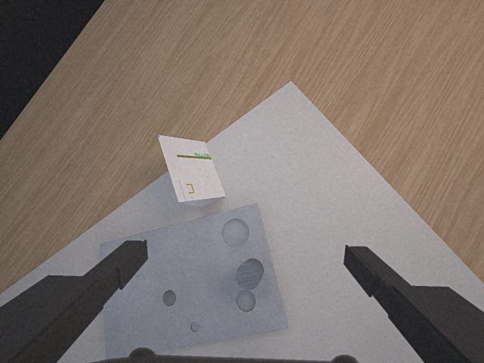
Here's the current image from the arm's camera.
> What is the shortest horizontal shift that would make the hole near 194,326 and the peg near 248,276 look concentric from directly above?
approximately 8.1 centimeters
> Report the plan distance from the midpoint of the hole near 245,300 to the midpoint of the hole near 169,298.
approximately 8.2 centimeters
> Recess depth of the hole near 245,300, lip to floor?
approximately 0.5 centimeters
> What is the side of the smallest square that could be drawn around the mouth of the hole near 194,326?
approximately 0.9 centimeters
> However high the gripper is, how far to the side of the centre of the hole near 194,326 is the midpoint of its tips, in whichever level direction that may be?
approximately 11.0 centimeters
